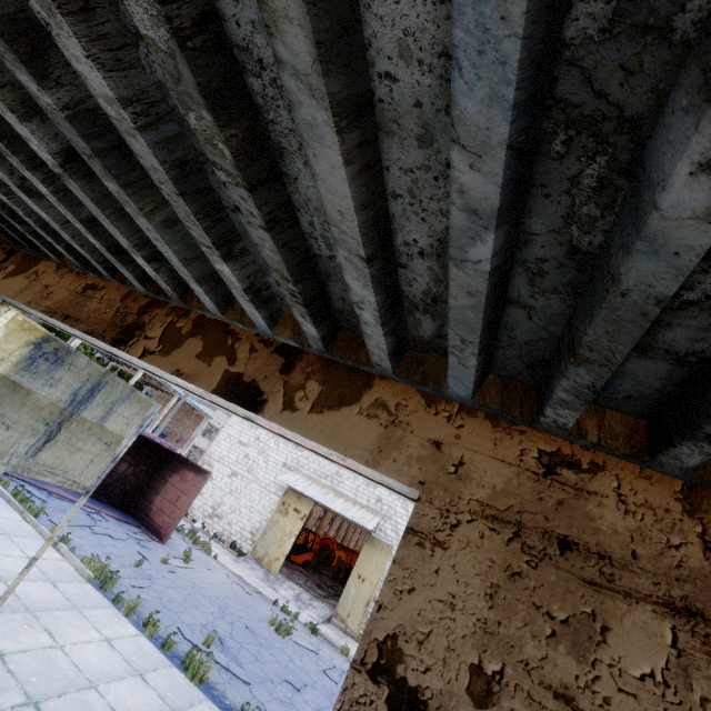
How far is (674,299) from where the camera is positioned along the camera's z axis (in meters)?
1.23

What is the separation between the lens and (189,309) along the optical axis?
3.29 m

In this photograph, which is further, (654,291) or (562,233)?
(562,233)

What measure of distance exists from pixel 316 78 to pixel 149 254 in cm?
235

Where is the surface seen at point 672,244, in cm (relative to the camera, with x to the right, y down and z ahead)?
(83, -29, 93)

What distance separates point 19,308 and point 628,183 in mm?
5849

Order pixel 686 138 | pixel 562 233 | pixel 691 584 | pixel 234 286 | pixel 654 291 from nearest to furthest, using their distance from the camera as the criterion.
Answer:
pixel 686 138 → pixel 654 291 → pixel 562 233 → pixel 691 584 → pixel 234 286

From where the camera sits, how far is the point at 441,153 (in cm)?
120

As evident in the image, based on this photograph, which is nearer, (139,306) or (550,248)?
(550,248)

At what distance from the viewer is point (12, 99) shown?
1.93 m

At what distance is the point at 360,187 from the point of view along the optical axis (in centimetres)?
132

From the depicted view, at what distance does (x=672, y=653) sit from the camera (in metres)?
1.48

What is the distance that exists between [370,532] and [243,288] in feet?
64.1

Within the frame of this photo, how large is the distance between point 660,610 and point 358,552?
194ft

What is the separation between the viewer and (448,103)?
3.49 ft

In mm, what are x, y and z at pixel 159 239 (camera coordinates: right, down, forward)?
(-1308, -774, 2371)

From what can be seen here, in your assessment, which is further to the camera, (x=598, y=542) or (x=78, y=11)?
(x=598, y=542)

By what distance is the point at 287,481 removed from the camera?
2011 centimetres

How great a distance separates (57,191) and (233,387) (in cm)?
193

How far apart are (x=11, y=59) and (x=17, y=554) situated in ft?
33.8

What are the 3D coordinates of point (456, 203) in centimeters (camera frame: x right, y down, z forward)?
(32, -48, 113)

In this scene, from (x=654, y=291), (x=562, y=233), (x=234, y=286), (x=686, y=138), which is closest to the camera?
(x=686, y=138)

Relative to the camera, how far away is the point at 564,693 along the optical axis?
148cm
